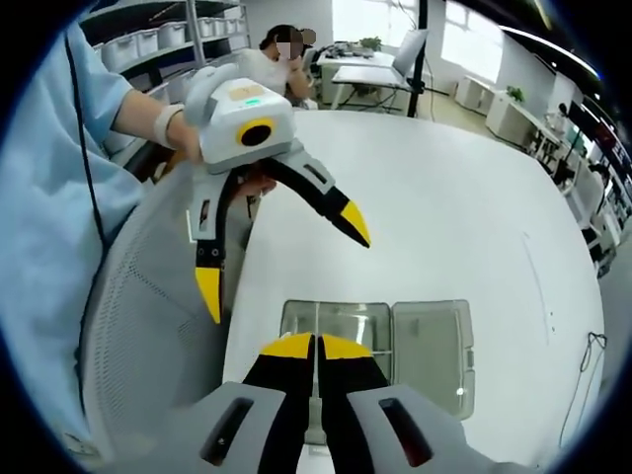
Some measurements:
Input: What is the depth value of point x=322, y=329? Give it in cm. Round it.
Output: Roughly 24 cm
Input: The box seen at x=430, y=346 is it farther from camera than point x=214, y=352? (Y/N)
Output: N
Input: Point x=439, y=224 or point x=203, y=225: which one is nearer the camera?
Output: Point x=203, y=225
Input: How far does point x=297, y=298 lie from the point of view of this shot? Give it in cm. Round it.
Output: Roughly 27 cm
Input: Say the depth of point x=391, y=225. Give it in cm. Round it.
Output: Roughly 33 cm
